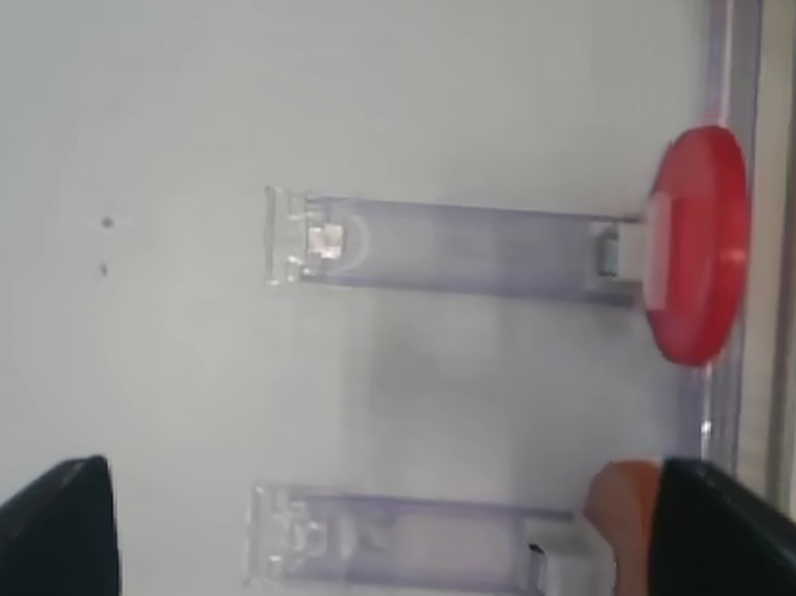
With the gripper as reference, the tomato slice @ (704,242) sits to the right.
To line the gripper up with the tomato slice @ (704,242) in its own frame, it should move 10.6 cm right and 2.5 cm down.
